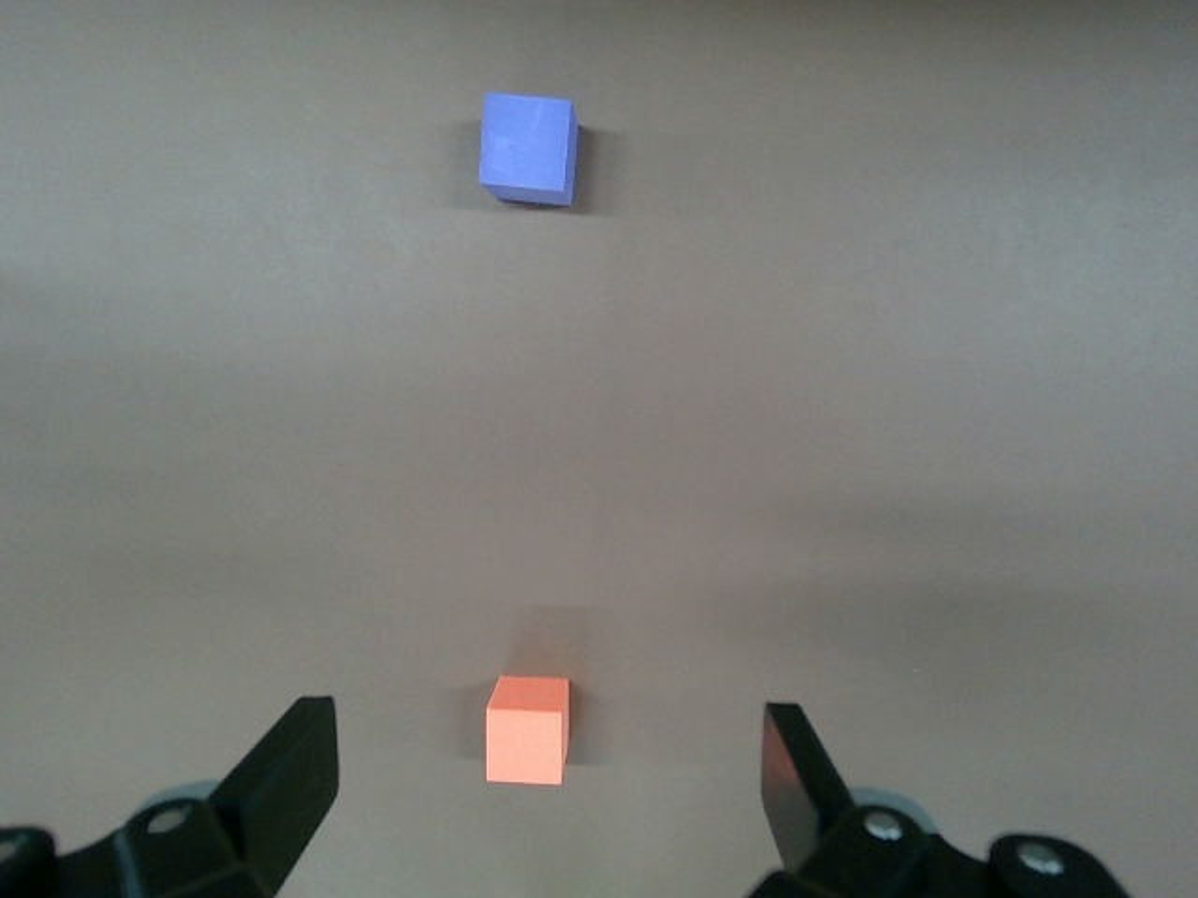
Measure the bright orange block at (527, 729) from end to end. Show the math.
True size ~ 8.1 cm
Endpoints: (525, 783), (529, 679)
Size in the image = sqrt((529 - 525)**2 + (783 - 679)**2) = 104 px
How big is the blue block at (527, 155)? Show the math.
True size ~ 6.7 cm
Endpoints: (524, 201), (532, 98)
Size in the image = sqrt((532 - 524)**2 + (201 - 98)**2) = 103 px
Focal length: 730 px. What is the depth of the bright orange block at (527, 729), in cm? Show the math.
Depth = focal length * true size / size in the image = 730 * 8.1 / 104 = 56.9 cm
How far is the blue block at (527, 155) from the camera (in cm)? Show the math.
Depth = focal length * true size / size in the image = 730 * 6.7 / 103 = 47.5 cm
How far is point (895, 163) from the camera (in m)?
0.541
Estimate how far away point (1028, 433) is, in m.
0.571
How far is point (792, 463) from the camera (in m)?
0.582
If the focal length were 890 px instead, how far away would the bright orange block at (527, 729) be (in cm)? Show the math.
Depth = focal length * true size / size in the image = 890 * 8.1 / 104 = 69.3 cm
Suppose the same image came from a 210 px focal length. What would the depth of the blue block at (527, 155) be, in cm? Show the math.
Depth = focal length * true size / size in the image = 210 * 6.7 / 103 = 13.7 cm
